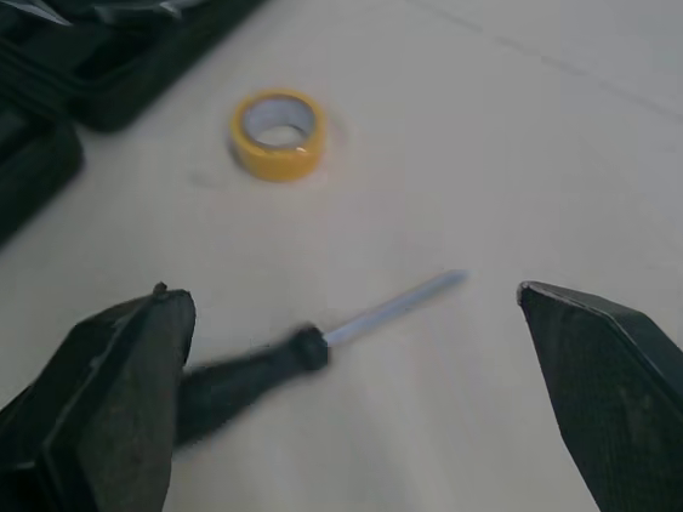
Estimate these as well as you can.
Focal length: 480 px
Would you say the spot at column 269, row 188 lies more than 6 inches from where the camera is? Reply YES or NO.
YES
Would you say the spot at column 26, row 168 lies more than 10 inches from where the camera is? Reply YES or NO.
NO
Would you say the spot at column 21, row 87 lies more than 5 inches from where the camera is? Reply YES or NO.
YES
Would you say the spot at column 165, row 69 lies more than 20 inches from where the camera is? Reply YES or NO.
NO
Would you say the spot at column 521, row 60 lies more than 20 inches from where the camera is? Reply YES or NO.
NO
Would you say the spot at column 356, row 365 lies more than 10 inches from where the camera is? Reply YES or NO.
NO
